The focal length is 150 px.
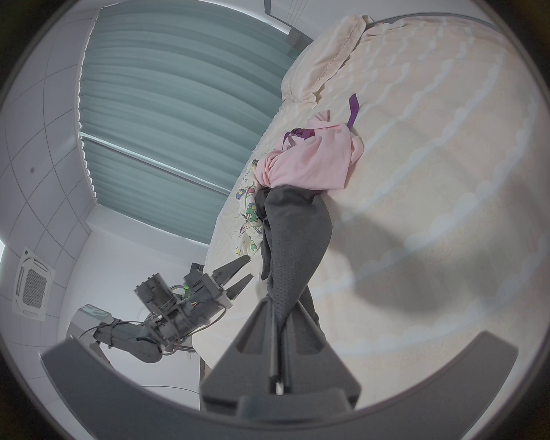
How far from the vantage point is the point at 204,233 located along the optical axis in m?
2.691

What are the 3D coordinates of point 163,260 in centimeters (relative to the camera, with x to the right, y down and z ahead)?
(-221.1, 80.1, 247.9)

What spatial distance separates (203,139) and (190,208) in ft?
3.917

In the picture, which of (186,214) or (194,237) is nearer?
(186,214)

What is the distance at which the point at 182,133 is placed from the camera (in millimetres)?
1290

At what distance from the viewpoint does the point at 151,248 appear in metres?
2.262

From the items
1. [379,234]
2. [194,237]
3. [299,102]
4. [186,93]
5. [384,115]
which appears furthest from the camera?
[194,237]

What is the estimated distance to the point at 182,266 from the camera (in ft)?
8.685

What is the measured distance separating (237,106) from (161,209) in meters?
2.046

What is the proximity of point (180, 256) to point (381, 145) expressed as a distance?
10.438 feet

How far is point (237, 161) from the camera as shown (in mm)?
1626

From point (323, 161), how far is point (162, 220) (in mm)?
3009

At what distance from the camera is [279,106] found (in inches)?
46.98

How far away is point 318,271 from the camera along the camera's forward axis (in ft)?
0.668

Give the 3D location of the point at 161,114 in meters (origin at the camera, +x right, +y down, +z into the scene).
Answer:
(-1.169, -1.088, 1.089)

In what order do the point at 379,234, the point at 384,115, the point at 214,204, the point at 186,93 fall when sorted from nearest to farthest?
1. the point at 379,234
2. the point at 384,115
3. the point at 186,93
4. the point at 214,204

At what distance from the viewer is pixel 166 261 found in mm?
2505

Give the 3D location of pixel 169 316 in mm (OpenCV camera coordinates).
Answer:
(-178, 164, 191)

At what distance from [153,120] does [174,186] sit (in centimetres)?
93.7

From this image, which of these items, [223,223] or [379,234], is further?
[223,223]

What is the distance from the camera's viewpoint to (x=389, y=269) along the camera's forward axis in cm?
12.1

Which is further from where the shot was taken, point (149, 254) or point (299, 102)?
point (149, 254)

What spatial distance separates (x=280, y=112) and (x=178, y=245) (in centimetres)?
288.9
